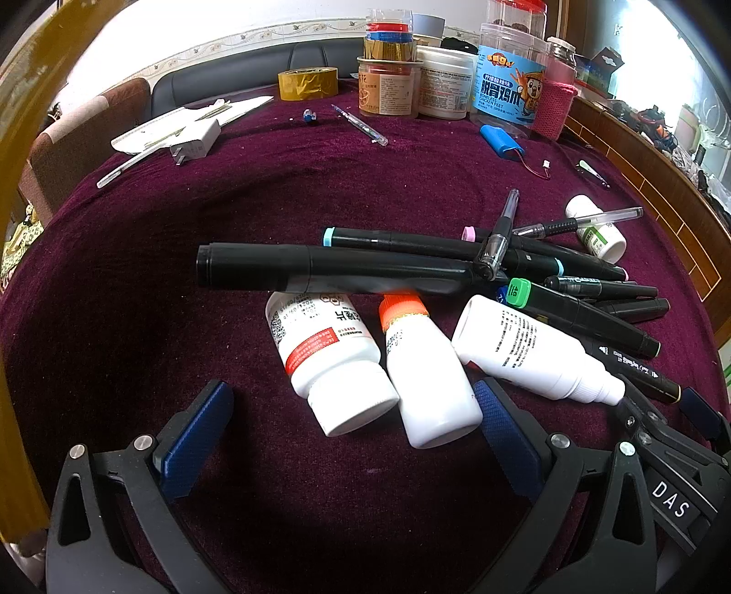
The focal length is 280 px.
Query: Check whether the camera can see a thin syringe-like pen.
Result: Yes
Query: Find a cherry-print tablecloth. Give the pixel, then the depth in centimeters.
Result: I can't answer that: there isn't a cherry-print tablecloth in the photo.
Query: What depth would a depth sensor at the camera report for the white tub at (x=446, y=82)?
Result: 27.0 centimetres
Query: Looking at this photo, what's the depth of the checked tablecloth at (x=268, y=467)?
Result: I don't see any checked tablecloth in this image.
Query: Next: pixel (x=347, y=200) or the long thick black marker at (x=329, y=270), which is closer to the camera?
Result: The long thick black marker at (x=329, y=270)
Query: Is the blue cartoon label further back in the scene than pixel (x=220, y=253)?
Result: Yes
